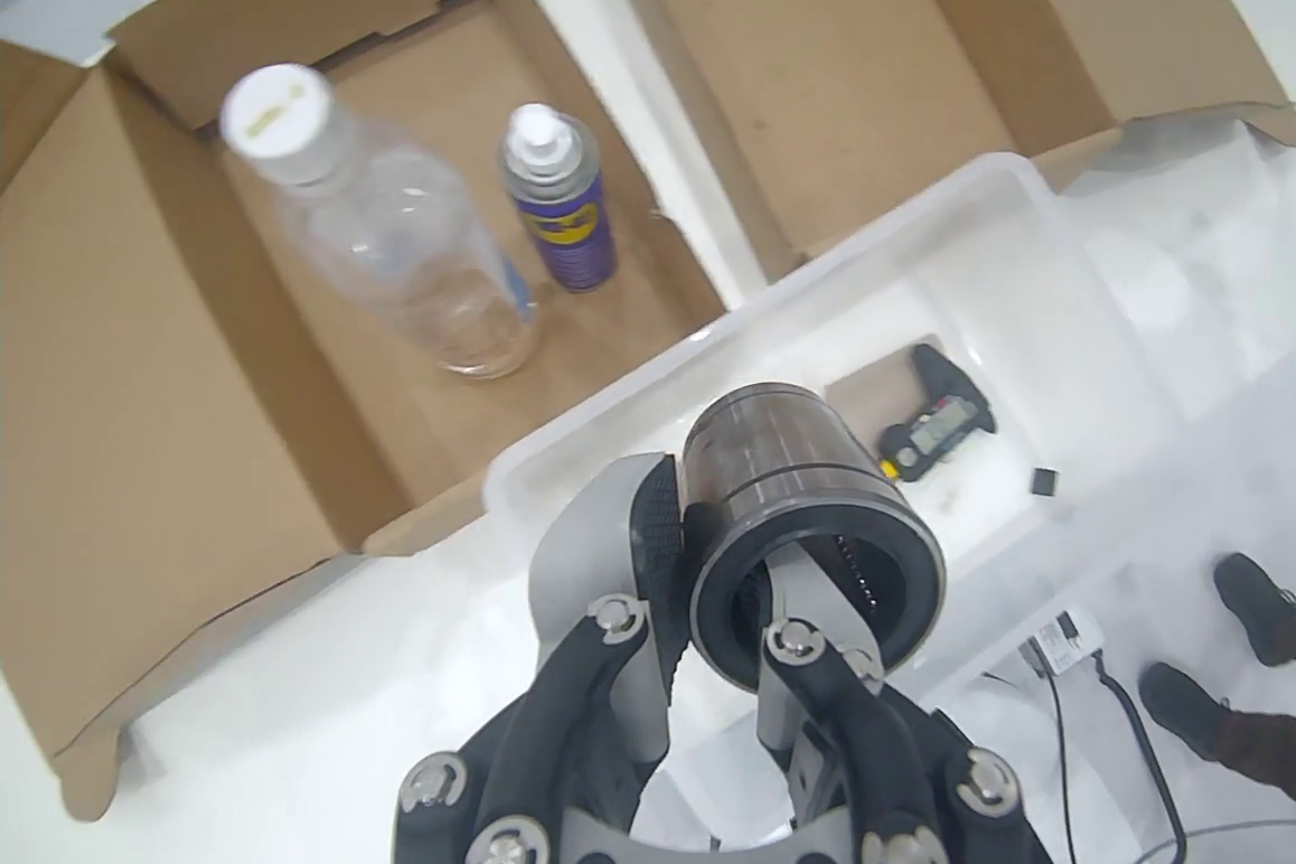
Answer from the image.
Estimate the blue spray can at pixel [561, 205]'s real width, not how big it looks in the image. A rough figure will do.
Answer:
40 millimeters
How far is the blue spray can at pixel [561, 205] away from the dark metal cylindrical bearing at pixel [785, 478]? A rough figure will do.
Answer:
191 millimeters
